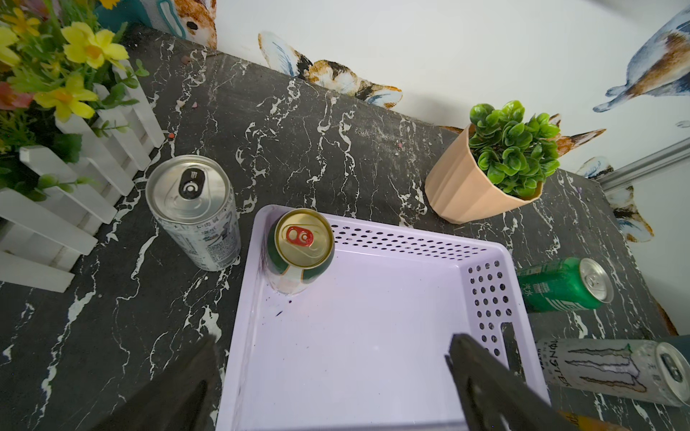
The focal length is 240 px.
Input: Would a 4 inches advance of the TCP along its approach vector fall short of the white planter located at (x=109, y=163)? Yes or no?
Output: yes
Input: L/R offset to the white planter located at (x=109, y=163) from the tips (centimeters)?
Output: Around 23.9 centimeters left.
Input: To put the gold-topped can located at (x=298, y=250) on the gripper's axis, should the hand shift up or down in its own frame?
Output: You'd move down.
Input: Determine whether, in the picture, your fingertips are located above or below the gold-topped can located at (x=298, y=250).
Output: In the picture, the fingertips are below the gold-topped can located at (x=298, y=250).
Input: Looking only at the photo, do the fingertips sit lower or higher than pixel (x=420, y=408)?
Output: The fingertips are higher in the photo.
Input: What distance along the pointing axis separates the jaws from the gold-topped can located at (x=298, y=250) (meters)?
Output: Still 0.115 meters.
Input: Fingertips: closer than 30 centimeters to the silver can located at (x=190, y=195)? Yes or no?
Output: yes
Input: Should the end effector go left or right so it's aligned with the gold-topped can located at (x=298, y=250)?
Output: Left, I think.
